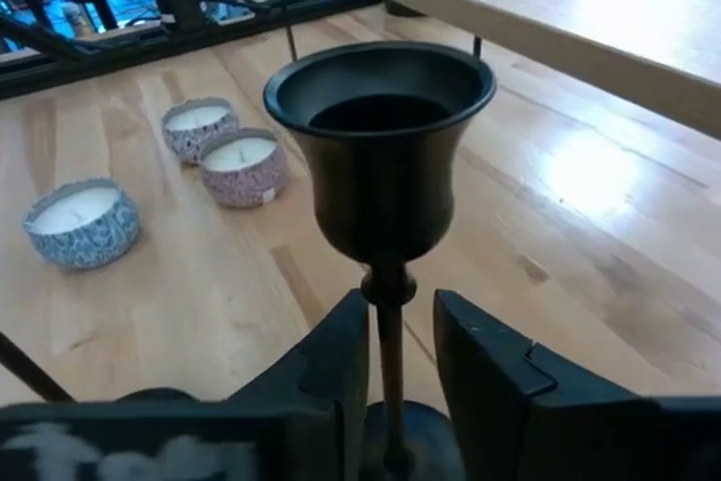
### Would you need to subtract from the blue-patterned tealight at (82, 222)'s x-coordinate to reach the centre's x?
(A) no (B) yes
A

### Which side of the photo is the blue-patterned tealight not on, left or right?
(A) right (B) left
A

